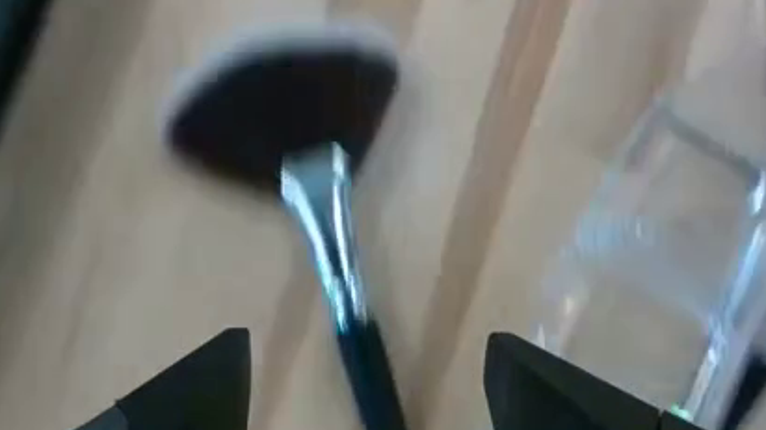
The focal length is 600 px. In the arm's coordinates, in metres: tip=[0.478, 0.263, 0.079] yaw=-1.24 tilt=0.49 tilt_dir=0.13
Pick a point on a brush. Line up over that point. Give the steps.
Brush: pixel (277, 110)
Where the gripper would land: (341, 355)
Error right in the image ≈ -0.018 m
Error up in the image ≈ 0.068 m
Image right, in the arm's axes = (cos(yaw), sin(yaw)) = (cos(-1.24), sin(-1.24)) = (0.325, -0.946)
Image up, in the arm's axes = (-sin(yaw), cos(yaw)) = (0.946, 0.325)
Move = error right × image right + error up × image up = -0.018 × (0.325, -0.946) + 0.068 × (0.946, 0.325) = (0.058, 0.039) m
New position = tip + move = (0.478, 0.263) + (0.058, 0.039) = (0.536, 0.302) m
Distance to move = √(0.058² + 0.039²) = 0.070 m
Lined up before moving (within 0.02 m)? 0.070 ≥ 0.02, so no
